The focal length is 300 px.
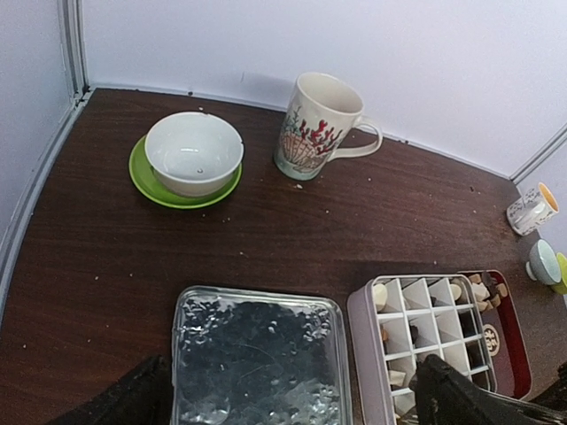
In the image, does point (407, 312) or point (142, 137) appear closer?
point (407, 312)

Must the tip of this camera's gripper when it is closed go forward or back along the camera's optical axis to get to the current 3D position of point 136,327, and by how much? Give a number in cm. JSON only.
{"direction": "forward", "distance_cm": 16.9}

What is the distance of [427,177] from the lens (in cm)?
57.0

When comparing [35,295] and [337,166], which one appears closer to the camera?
[35,295]

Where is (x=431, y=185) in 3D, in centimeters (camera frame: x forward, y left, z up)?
(55.8, -28.4, 7.2)

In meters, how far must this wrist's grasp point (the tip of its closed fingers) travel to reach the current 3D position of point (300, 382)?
0.226

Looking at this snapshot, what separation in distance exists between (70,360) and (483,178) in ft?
2.949

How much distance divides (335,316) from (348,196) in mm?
196

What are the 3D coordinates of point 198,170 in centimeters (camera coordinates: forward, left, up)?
(37.5, 12.1, 6.7)

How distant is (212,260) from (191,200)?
0.077 meters

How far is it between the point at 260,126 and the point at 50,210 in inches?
13.63

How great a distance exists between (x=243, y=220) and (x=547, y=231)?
87.1 centimetres

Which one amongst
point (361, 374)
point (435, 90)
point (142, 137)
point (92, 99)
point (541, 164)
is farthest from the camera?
point (541, 164)

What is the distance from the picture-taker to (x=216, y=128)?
36.2 cm

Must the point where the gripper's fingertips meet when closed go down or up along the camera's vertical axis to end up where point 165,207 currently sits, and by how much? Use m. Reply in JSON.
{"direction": "up", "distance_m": 0.070}

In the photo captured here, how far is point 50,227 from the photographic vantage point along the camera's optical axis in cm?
27.7

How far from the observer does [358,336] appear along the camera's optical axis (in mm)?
320

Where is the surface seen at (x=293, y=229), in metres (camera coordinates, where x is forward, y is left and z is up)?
(0.391, -0.003, -0.011)

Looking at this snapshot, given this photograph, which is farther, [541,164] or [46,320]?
[541,164]

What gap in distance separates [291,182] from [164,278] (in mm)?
226

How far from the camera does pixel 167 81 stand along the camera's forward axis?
18.73 inches

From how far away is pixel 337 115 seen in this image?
33.1 centimetres

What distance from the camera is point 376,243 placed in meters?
0.424

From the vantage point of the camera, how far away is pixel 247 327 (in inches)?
11.89

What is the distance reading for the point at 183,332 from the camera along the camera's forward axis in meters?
0.275

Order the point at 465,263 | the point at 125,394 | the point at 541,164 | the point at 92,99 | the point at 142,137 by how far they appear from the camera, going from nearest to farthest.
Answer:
1. the point at 125,394
2. the point at 142,137
3. the point at 92,99
4. the point at 465,263
5. the point at 541,164

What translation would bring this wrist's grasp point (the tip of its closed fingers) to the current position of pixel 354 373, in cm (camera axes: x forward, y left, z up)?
(21.6, -7.2, -12.3)
